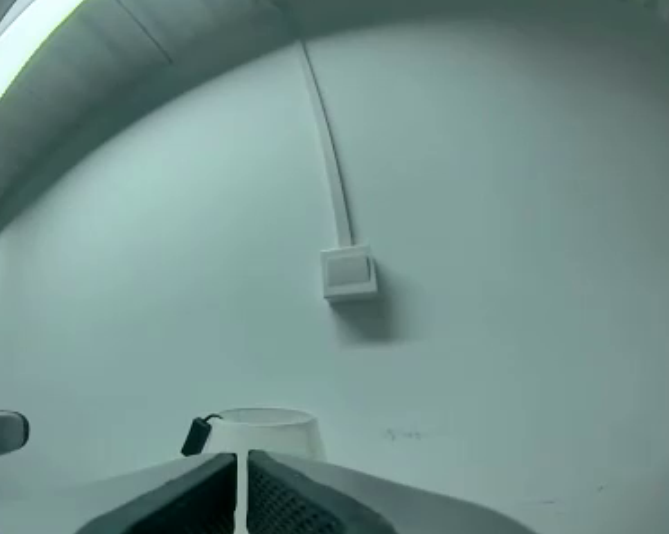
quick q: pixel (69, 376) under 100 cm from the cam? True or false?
true

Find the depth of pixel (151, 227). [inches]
25.1 in

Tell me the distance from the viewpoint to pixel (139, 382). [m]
0.479 m

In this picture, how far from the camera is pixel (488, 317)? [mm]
439 mm

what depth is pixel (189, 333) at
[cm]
50.3 cm

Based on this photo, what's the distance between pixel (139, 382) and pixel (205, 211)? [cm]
45.2 cm

